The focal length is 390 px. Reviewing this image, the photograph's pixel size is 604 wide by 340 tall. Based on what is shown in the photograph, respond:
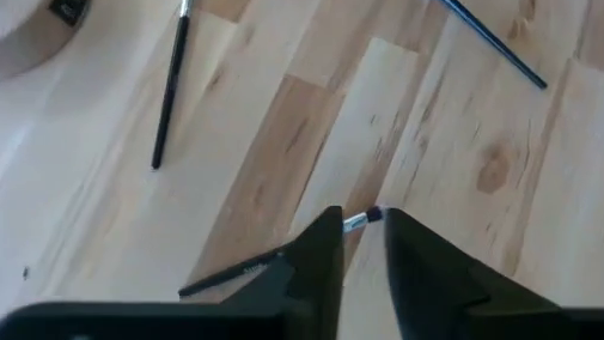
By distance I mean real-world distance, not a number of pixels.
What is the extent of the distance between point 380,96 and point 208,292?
0.548 ft

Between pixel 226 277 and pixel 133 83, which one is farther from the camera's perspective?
pixel 133 83

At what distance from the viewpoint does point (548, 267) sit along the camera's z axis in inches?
9.28

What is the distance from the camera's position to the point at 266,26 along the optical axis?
26.8 cm

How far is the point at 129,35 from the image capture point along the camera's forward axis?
0.271m

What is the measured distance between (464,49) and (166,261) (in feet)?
0.795

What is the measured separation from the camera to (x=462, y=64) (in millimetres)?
259

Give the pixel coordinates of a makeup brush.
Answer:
[263, 263]

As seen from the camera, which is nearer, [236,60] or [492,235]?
[492,235]

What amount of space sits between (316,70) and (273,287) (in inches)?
8.60

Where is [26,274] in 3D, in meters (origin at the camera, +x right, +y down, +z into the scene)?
(-0.167, 0.064, 0.251)

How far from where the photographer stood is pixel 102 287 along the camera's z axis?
247 millimetres

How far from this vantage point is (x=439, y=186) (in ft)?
0.811

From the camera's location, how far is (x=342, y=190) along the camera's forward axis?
0.250 metres

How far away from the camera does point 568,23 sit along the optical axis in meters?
0.260

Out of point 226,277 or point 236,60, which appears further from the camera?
point 236,60

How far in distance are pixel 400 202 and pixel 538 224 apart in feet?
0.303

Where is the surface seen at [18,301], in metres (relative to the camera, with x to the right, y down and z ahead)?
(-0.170, 0.079, 0.249)
